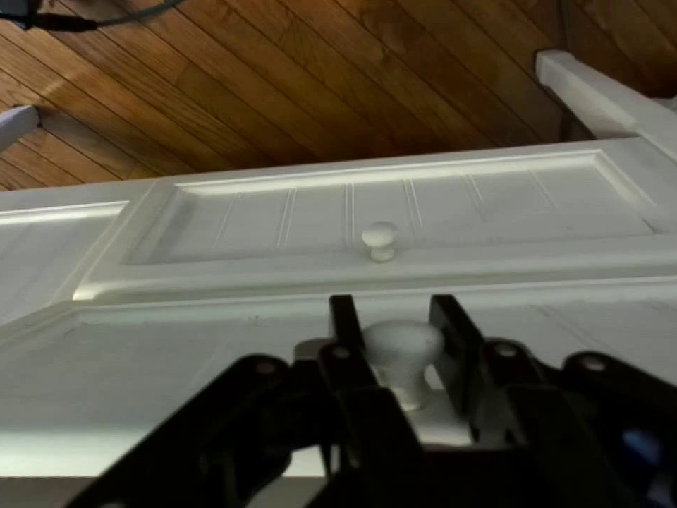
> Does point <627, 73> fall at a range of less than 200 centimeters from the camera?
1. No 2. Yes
2
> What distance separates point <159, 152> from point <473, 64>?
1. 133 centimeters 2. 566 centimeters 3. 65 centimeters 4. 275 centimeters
3
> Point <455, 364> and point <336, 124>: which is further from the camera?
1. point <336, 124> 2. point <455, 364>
1
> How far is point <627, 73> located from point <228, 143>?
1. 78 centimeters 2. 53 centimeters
1
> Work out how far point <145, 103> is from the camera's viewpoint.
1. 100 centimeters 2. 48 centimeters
1
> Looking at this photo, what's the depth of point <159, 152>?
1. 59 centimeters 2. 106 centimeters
2
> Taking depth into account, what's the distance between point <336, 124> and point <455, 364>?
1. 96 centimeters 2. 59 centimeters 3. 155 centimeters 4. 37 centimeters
1
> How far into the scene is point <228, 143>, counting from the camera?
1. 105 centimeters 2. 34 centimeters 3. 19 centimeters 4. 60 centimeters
1
